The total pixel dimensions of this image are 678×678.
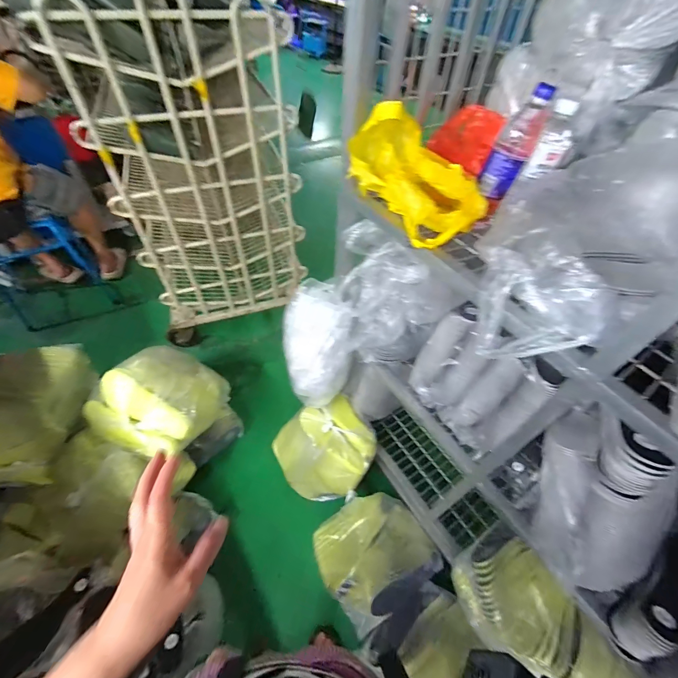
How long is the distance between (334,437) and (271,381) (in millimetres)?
646

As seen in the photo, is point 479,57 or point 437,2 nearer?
point 437,2

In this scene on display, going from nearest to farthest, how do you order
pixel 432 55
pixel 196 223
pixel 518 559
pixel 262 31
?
1. pixel 432 55
2. pixel 518 559
3. pixel 262 31
4. pixel 196 223

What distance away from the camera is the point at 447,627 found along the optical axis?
0.900 m

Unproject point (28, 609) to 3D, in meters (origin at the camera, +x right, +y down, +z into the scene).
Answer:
(-0.775, 0.676, 0.829)

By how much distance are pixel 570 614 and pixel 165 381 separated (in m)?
1.183

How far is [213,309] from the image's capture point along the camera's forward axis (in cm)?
146.3

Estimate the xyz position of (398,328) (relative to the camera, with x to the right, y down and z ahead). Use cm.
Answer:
(14.1, -2.4, 78.6)

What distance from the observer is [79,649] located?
9.61 inches

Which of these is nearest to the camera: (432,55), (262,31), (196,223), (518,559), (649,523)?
(649,523)

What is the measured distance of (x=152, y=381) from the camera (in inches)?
38.57

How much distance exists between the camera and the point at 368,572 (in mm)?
940

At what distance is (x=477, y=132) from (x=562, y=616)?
103.6 cm

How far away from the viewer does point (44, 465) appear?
3.110ft

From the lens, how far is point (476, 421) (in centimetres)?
72.1

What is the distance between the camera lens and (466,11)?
0.565 m

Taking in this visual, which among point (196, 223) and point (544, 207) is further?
point (196, 223)

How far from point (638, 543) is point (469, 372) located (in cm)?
37.0

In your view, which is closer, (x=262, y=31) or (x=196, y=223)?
(x=262, y=31)

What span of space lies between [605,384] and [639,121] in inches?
16.65

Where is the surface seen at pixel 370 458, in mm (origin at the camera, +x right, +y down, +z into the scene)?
(100, 377, 1045)

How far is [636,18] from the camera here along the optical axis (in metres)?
0.456

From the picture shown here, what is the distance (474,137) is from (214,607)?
1263mm
